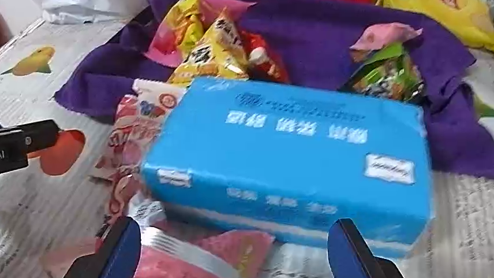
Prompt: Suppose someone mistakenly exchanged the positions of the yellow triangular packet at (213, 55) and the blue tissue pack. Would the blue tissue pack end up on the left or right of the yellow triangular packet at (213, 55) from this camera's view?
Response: Left.

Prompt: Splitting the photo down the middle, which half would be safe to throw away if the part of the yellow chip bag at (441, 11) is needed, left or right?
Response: Left.

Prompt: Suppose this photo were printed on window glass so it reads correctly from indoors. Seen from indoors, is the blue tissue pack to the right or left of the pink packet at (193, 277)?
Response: Right.

